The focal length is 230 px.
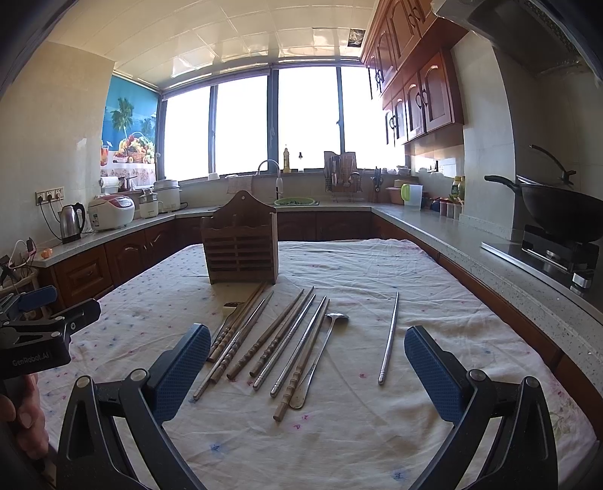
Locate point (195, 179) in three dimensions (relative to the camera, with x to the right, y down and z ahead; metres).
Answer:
(-1.159, -0.821, 2.115)

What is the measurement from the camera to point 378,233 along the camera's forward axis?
1.287m

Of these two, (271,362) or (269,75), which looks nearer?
(271,362)

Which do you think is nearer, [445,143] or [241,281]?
[241,281]

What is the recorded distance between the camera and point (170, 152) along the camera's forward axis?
208.7cm

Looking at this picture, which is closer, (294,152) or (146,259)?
(146,259)

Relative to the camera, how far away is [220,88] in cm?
187.5

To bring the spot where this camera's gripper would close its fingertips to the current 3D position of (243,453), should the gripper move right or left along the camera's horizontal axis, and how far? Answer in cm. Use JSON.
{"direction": "left", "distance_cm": 5.1}

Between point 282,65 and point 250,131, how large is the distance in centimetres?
80.0

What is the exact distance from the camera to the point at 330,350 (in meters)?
0.259

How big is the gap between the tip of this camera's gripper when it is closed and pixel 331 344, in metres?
0.159

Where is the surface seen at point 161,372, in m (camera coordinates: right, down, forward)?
(-0.051, 0.040, 0.063)

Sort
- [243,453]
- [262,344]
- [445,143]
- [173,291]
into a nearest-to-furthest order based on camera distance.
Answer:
[243,453], [262,344], [173,291], [445,143]

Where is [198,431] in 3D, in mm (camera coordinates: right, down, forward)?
(-94, 149, 142)

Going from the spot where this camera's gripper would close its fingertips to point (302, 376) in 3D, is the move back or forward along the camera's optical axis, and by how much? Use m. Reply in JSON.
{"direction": "forward", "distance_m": 0.091}

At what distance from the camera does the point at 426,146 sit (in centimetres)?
137.3

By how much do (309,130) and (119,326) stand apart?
2.188 m

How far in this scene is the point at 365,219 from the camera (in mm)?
1461

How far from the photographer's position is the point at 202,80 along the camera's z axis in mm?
1782

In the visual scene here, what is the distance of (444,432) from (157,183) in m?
2.297

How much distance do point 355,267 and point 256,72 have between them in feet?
7.756

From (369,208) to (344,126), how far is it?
3.497ft

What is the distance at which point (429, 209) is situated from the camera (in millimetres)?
1395

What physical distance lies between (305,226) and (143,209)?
4.174 feet

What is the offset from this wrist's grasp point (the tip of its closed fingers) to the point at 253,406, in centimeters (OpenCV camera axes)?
(-5.0, 10.0, 4.9)

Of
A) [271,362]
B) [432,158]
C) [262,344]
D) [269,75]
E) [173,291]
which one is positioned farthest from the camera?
[269,75]

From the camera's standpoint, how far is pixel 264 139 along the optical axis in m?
2.039
